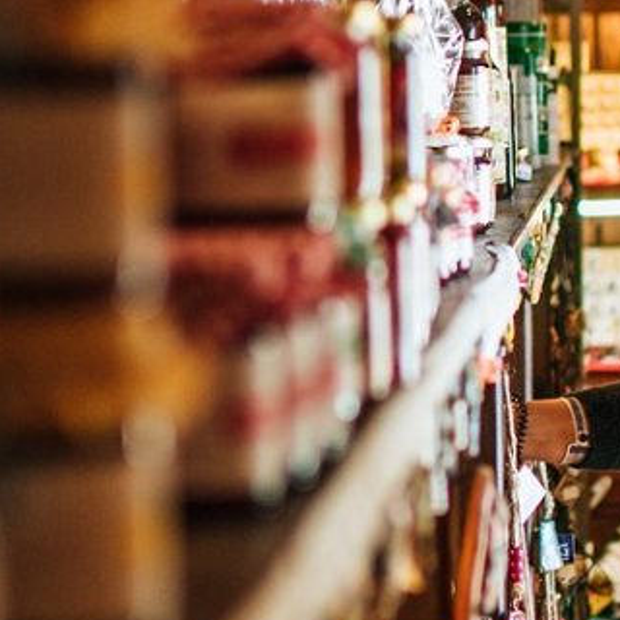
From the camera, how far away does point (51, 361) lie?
2.17 feet

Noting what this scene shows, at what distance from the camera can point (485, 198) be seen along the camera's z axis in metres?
2.49

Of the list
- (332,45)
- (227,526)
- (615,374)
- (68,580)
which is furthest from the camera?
(615,374)

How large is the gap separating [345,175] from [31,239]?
0.42 metres

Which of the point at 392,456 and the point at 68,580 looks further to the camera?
the point at 392,456

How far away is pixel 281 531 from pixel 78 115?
21 centimetres

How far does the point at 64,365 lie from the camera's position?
2.18 ft

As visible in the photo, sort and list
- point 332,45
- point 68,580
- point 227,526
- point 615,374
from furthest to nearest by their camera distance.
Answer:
point 615,374, point 332,45, point 227,526, point 68,580

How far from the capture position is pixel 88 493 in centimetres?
67

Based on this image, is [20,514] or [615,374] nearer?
[20,514]

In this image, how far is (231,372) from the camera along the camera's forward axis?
84 centimetres

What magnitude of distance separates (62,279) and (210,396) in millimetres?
164

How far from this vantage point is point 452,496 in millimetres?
2072

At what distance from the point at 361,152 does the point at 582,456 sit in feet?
7.46

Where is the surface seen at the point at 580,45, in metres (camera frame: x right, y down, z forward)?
(0.63, -0.61, 5.16)

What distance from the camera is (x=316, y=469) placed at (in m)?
0.96

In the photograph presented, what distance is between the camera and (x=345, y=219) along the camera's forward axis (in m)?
1.06

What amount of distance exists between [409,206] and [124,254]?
577 millimetres

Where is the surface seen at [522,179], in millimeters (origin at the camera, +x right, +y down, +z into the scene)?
(368, -227, 3879)

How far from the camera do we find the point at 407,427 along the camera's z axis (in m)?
1.12

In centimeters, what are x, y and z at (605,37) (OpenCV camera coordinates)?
(92, -85, 694)

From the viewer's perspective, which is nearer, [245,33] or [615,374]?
[245,33]

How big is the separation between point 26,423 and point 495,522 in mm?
1489
